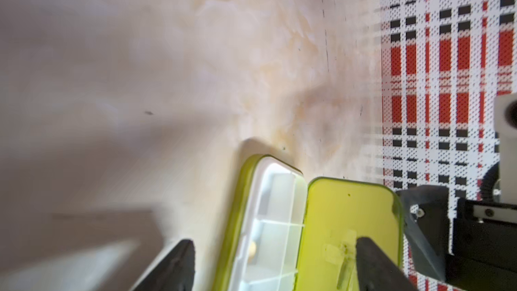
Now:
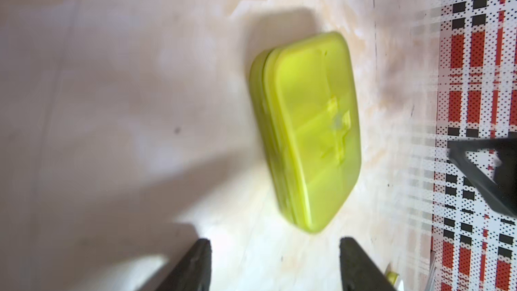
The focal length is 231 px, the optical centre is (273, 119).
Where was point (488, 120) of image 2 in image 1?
[423, 120]
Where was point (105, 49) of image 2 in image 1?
[80, 31]
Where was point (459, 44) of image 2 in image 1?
[397, 55]
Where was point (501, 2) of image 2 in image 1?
[427, 20]
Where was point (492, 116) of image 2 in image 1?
[426, 116]
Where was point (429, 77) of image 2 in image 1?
[374, 84]
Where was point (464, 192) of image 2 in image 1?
[409, 185]
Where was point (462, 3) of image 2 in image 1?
[398, 20]
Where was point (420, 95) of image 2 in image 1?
[367, 98]
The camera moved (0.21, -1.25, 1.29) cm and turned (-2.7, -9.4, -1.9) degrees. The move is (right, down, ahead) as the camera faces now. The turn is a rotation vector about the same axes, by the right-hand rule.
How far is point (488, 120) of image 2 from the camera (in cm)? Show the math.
In image 1: (423, 120)
Lens distortion: small
Corrected for the turn = (423, 120) rotated by (2.7, 9.4, 1.9) degrees = (484, 115)
Parallax in y = 115 - 120 = -5 px, too small to triangulate
Depth: about 49.7 cm
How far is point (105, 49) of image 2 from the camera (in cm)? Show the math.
In image 1: (80, 31)
Lens distortion: small
Corrected for the turn = (80, 31) rotated by (2.7, 9.4, 1.9) degrees = (137, 24)
Parallax in x = 137 - 105 = 32 px
Pixels from centre = 137 - 273 = -136 px
Depth = (focal length * move right - pixels from centre * move ahead) / parallax = (231 * 0.21 - (-136) * 1.29) / 32 = (48.51 - (-175.44)) / 32 = 223.95 / 32 = 7.0 cm
